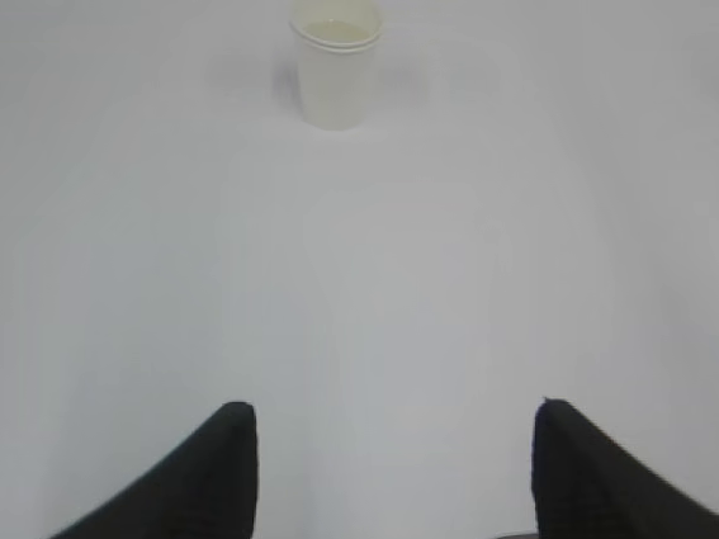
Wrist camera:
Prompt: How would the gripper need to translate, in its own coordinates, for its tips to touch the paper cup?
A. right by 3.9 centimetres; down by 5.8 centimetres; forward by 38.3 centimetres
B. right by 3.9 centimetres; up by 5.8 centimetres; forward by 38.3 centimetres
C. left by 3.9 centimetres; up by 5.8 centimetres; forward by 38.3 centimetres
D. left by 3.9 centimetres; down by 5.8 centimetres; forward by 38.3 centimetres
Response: C

